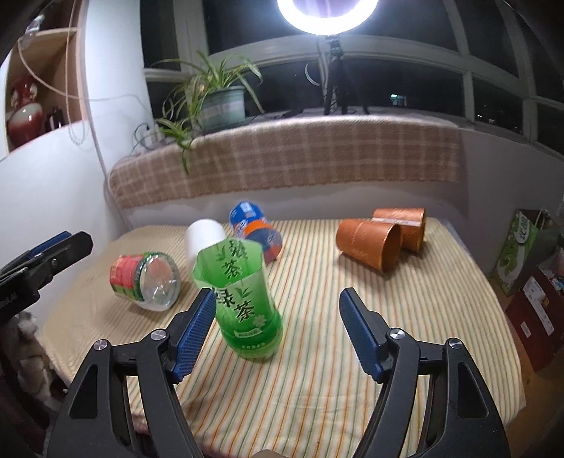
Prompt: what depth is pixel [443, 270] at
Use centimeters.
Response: 25.0 cm

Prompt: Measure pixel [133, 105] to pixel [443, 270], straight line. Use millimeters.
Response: 980 mm

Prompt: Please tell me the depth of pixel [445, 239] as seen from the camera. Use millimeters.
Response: 302 mm

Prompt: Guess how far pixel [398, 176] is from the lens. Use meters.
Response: 0.379 m

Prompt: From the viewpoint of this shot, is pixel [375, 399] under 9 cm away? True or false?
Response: false

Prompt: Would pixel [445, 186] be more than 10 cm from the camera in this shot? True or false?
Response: true

